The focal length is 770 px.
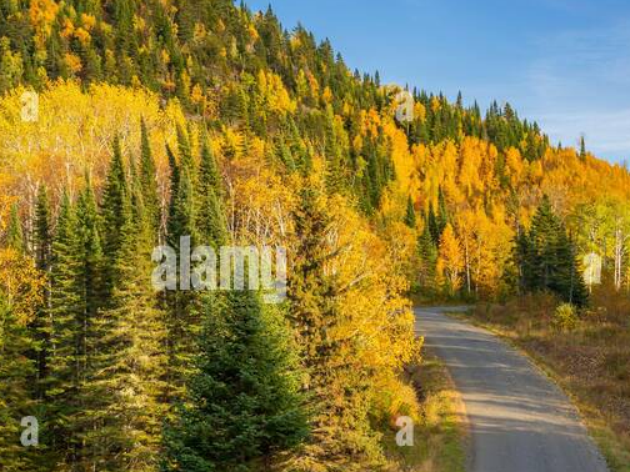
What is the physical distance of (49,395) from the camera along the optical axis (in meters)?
37.2

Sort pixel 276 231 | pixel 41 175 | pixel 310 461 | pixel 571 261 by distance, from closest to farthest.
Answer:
pixel 310 461, pixel 276 231, pixel 41 175, pixel 571 261

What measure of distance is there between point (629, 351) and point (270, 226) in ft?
86.2

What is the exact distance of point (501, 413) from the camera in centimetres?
4278

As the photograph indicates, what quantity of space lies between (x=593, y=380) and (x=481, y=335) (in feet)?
59.4

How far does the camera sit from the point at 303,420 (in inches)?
849

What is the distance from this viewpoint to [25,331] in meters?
39.6

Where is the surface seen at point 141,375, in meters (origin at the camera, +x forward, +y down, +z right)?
(35.09, 6.54, -8.18)

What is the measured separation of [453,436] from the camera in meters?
38.4

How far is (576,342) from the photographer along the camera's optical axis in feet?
203

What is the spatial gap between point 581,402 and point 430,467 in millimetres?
16964

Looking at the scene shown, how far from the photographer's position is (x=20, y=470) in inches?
1376

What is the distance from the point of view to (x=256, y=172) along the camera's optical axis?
65811 millimetres

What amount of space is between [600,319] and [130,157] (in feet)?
137

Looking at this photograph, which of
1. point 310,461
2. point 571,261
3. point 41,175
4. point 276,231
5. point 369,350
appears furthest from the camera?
point 571,261

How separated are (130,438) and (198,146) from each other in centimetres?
4567

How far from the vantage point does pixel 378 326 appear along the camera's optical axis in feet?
113

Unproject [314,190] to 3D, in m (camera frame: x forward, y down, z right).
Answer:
(28.04, -1.57, -0.12)

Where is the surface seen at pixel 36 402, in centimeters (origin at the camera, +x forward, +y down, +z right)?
(3669, 834, -1401)

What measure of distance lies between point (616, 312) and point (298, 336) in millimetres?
48292

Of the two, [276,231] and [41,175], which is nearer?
[276,231]

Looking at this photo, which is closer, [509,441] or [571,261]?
[509,441]
